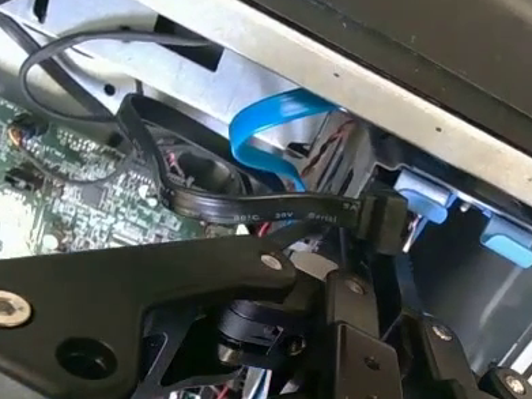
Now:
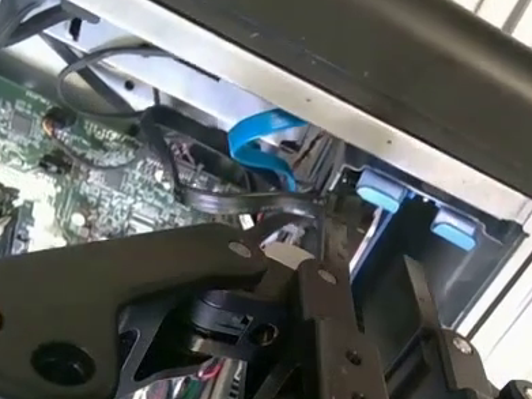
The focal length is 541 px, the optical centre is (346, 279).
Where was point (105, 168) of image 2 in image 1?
[81, 182]
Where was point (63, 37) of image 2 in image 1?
[25, 18]
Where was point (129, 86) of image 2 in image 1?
[109, 91]
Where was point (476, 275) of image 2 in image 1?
[526, 297]
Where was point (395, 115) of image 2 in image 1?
[448, 95]
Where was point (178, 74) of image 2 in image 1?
[165, 64]
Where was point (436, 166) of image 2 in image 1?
[495, 161]
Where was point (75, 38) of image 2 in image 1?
[41, 20]
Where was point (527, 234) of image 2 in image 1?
out of view
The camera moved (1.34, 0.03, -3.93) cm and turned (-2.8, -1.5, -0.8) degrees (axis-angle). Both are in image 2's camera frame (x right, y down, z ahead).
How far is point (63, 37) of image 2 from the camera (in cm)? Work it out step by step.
In image 1: (25, 18)
Lens distortion: small
Without the rotation = (25, 18) rotated by (2.8, 1.5, 0.8) degrees = (40, -16)
Shift in y = -16 - 37 = -53 px
Pixels from centre = -16 - 279 = -295 px
Depth = (focal length * move down - pixels from centre * move ahead) / shift = (541 * 0.03 - (-295) * (-3.93)) / (-53) = (16.23 - 1159.35) / (-53) = -1143.12 / (-53) = 21.6 cm
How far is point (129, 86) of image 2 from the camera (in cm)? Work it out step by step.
In image 1: (109, 91)
Lens distortion: small
Without the rotation = (109, 91) rotated by (2.8, 1.5, 0.8) degrees = (124, 60)
Shift in y = 60 - 86 = -26 px
Pixels from centre = 60 - 279 = -219 px
Depth = (focal length * move down - pixels from centre * move ahead) / shift = (541 * 0.03 - (-219) * (-3.93)) / (-26) = (16.23 - 860.67) / (-26) = -844.44 / (-26) = 32.5 cm
